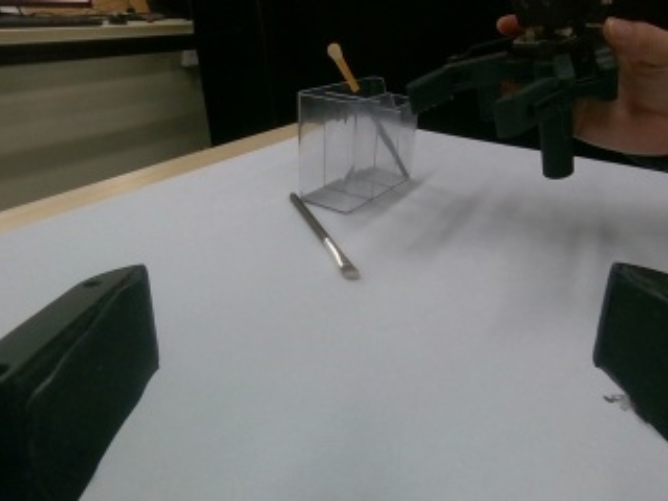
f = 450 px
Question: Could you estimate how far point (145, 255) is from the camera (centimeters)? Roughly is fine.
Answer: 34 centimeters

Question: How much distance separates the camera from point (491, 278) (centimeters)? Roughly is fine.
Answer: 33 centimeters

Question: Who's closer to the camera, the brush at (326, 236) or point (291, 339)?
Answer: point (291, 339)

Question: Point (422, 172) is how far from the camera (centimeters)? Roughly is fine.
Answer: 52 centimeters

